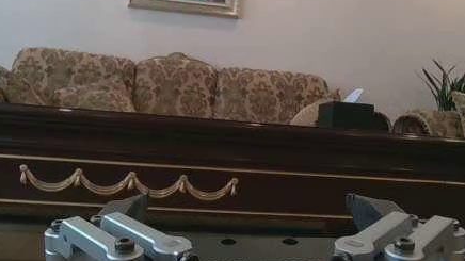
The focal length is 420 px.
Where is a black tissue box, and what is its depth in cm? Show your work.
Position in the image: (336, 114)
Endpoints: (318, 114), (376, 117)
Apparent size = √((376 − 318)² + (117 − 114)²) = 58 px
Actual size ≈ 15.9 cm
Depth = focal length × actual size ÷ apparent size = 420 × 15.9 ÷ 58 = 115.1 cm
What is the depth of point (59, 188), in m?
0.859
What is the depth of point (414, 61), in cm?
321.6
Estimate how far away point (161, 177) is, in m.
0.885
